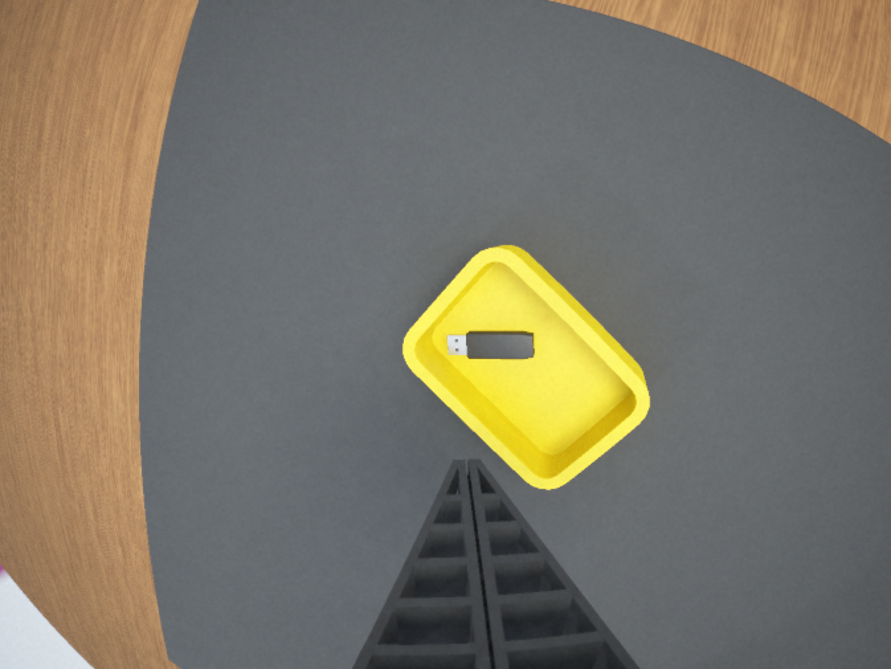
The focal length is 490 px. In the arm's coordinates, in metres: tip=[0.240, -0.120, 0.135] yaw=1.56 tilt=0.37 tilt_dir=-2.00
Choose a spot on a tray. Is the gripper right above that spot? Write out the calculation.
Tray: pixel (542, 391)
Where the gripper would land: (526, 362)
Error right in the picture ≈ 0.010 m
Error up in the picture ≈ -0.017 m
Picture right, in the arm's axes = (cos(yaw), sin(yaw)) = (cos(1.56), sin(1.56)) = (0.011, 1.000)
Picture up, in the arm's axes = (-sin(yaw), cos(yaw)) = (-1.000, 0.011)
Move = error right × picture right + error up × picture up = 0.010 × (0.011, 1.000) + (-0.017) × (-1.000, 0.011) = (0.017, 0.010) m
Goal = tip + move = (0.240, -0.120) + (0.017, 0.010) = (0.257, -0.110) m
Length of the move = √(0.017² + 0.010²) = 0.01972 m
Lined up (within 0.02 m)? 0.01972 < 0.02, so yes
